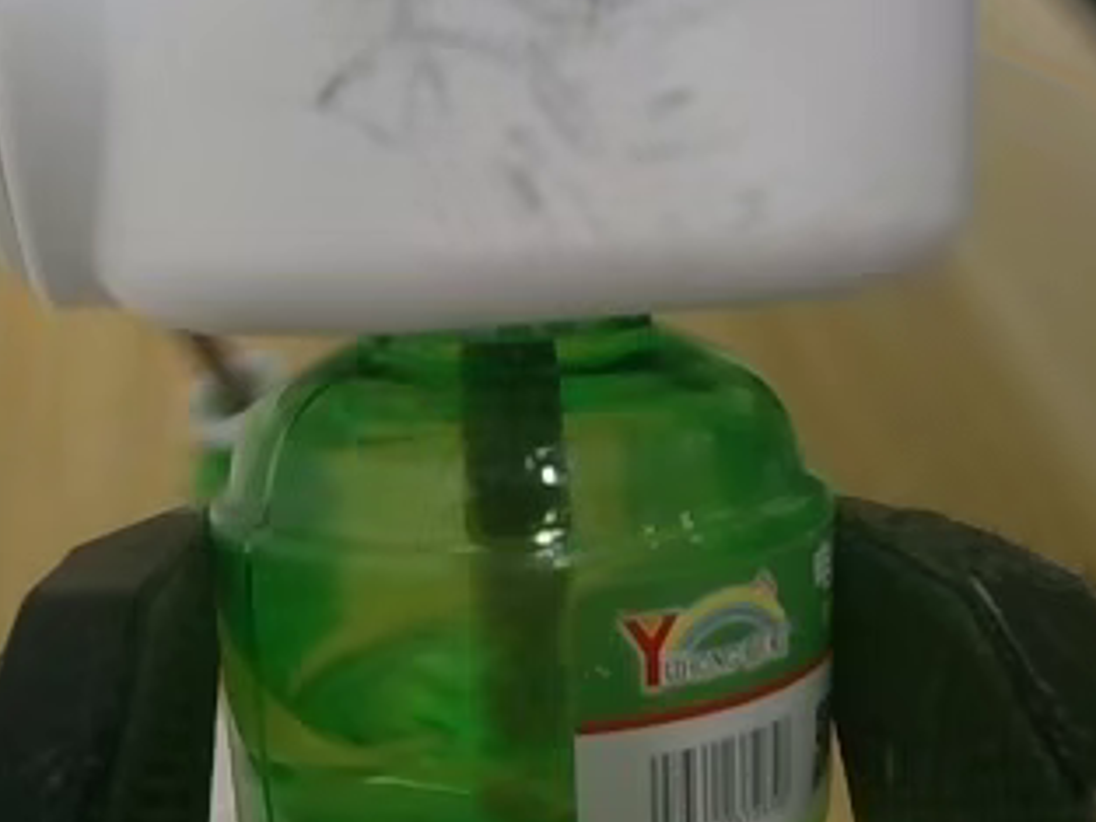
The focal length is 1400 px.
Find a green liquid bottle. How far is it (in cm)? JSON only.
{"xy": [523, 655], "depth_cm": 8.5}
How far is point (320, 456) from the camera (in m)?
0.091
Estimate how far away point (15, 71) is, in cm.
7.3
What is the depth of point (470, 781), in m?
0.088
